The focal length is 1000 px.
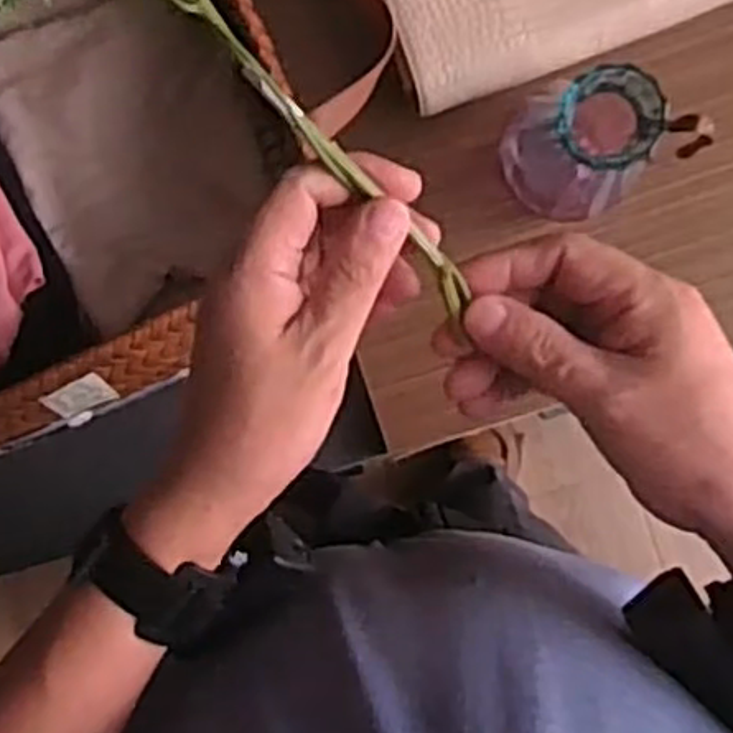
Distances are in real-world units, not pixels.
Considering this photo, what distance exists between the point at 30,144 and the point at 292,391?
17.52 inches

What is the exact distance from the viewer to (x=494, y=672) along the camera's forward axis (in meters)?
0.37

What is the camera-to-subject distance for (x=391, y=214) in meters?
0.36

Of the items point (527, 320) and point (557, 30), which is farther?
point (557, 30)

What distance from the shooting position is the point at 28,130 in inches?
27.61

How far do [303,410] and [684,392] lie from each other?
0.13m

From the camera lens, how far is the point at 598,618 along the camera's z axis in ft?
1.38

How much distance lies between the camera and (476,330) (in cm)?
39.2

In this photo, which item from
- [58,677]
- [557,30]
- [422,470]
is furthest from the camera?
[422,470]

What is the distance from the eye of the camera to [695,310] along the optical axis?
1.263ft

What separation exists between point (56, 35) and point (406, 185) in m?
0.44

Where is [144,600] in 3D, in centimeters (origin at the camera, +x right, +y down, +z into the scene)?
(-8.4, 8.8, 36.6)

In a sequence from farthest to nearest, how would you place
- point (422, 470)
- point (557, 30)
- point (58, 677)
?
1. point (422, 470)
2. point (557, 30)
3. point (58, 677)

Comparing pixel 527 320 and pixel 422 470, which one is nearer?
pixel 527 320

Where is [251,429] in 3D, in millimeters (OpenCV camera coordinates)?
(-41, 22, 350)

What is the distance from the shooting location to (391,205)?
364 mm

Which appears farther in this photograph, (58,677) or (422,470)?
(422,470)

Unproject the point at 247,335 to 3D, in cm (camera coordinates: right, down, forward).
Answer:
(-4.2, -1.1, 35.0)

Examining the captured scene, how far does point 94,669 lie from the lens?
14.24 inches

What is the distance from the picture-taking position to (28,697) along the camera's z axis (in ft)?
1.17

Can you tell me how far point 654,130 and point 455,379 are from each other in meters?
0.28

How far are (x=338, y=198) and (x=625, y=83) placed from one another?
0.31 metres

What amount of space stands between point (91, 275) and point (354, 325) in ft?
1.26
